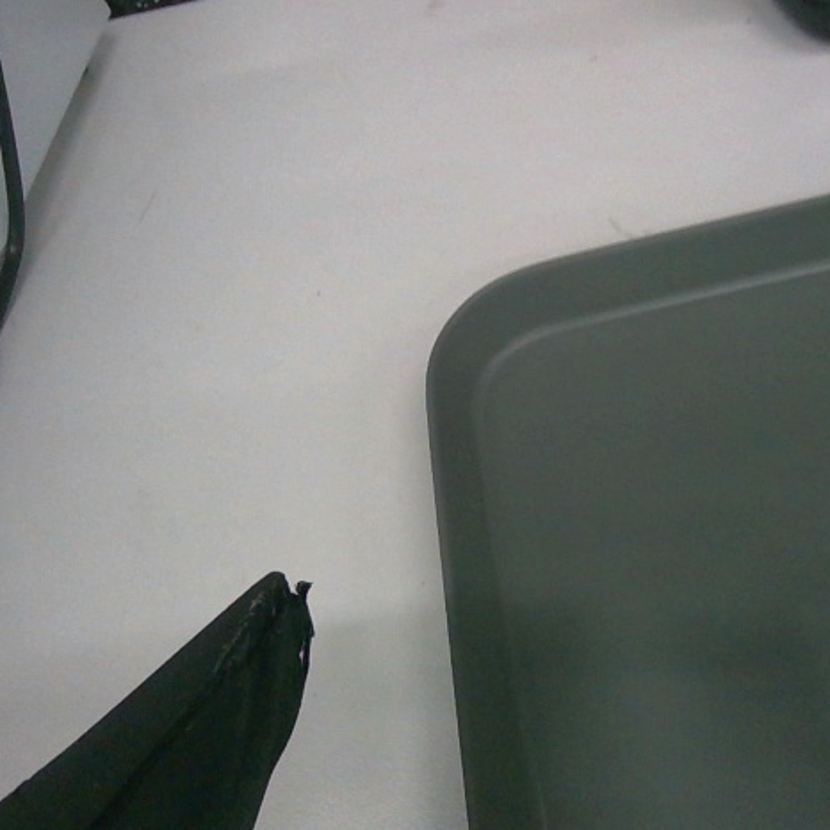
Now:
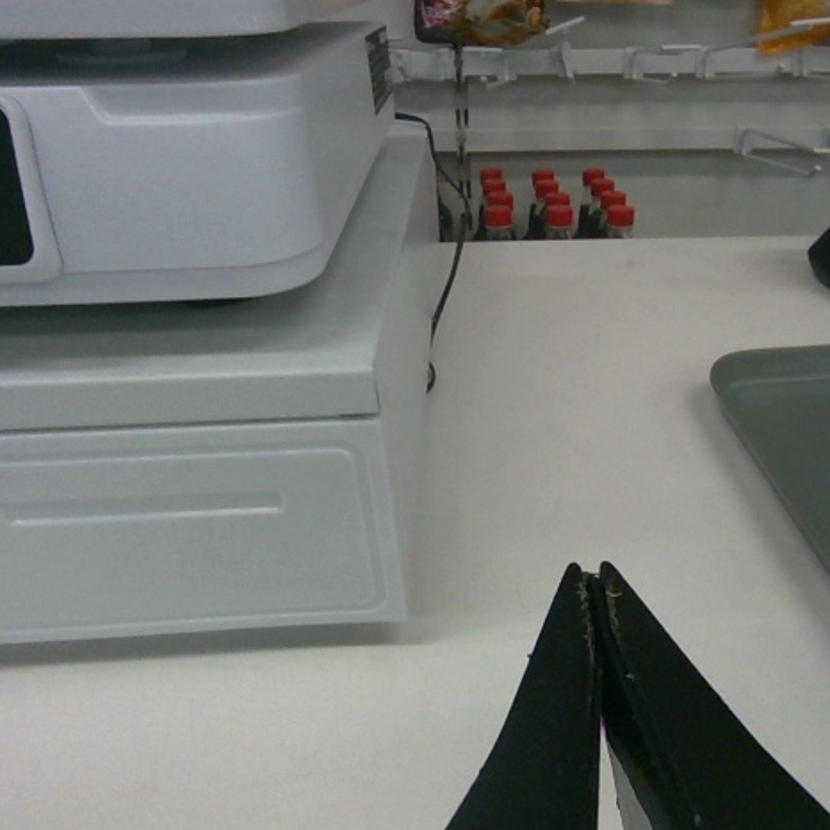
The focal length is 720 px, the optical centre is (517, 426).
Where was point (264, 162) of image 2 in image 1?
out of view
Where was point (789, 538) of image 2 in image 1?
out of view
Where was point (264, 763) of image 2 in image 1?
out of view
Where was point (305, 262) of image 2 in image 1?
out of view
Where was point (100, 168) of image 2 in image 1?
out of view
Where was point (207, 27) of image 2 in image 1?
out of view
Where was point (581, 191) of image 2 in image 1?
out of view
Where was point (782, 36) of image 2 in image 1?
out of view
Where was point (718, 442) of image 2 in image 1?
[443, 509]
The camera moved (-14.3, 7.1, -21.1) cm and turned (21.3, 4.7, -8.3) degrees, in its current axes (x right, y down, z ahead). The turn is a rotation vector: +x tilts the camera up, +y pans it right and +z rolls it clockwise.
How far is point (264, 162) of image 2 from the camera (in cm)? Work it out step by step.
In image 1: out of view, so can't triangulate
Estimated depth ≈ 17.6 cm
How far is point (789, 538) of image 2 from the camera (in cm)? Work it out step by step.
In image 1: out of view, so can't triangulate
Estimated depth ≈ 30.1 cm
